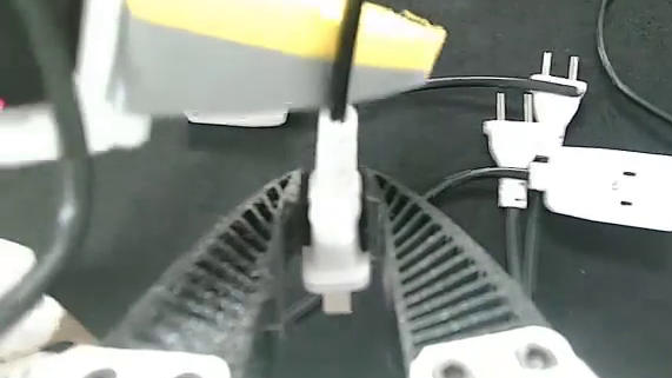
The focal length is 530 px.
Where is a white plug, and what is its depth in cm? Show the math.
Pixel: (624, 187)
Edges: (603, 222), (612, 149)
Apparent size = √((612 - 603)² + (222 - 149)²) = 74 px
True size ≈ 2.9 cm
Distance = focal length · true size / apparent size = 530 · 2.9 / 74 = 20.8 cm
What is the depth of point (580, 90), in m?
0.242
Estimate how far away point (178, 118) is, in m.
0.265
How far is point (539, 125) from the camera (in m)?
0.237
